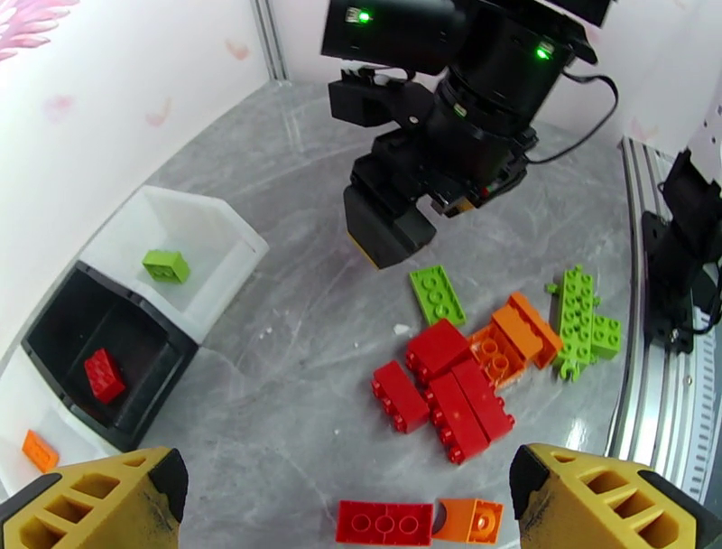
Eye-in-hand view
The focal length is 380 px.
on the wrist cam picture how far up or down is the red plate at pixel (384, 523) from where the fingers aim
Measure in millimeters.
=> 155 down
Going 100mm along the direction the fingers point: short of the red plate still?
=> no
Sideways, where's the red plate compared to the fingertips? Measure in millimeters.
=> 21 to the right
